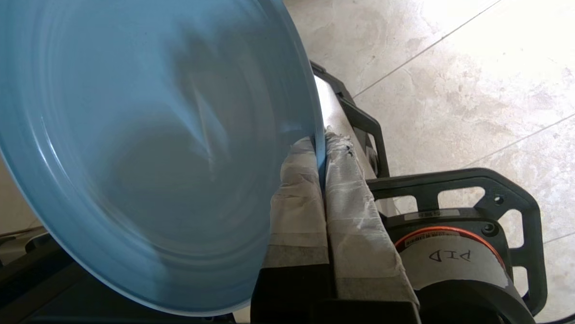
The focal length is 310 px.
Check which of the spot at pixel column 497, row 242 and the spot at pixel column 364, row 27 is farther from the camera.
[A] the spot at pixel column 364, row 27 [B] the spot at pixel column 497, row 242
A
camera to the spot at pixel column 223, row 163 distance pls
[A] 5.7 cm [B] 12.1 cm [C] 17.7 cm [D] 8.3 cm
C
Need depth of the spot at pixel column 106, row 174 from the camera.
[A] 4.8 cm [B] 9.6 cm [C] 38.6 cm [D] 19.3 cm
D
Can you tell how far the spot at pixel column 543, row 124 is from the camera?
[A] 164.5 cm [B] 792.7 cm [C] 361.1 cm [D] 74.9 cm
D
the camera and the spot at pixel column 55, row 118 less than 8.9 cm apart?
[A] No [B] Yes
A
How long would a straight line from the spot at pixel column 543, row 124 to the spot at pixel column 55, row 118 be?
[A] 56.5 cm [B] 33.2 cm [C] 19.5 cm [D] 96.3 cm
D
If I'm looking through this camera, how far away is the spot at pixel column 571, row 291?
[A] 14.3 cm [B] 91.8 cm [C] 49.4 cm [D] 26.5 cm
B
